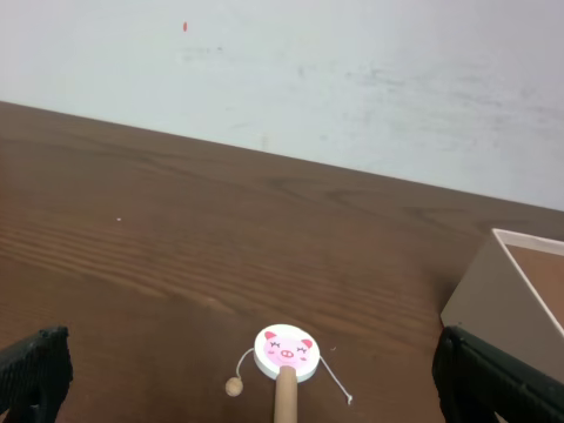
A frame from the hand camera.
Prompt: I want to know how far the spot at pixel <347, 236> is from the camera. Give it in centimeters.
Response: 45.5cm

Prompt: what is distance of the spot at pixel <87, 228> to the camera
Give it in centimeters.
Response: 37.5cm

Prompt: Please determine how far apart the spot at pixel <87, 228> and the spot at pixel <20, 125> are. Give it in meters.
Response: 0.300m

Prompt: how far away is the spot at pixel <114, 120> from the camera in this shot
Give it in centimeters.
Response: 60.5cm

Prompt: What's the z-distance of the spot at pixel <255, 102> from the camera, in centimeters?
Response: 57.3cm

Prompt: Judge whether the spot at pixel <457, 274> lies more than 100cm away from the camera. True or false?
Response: false

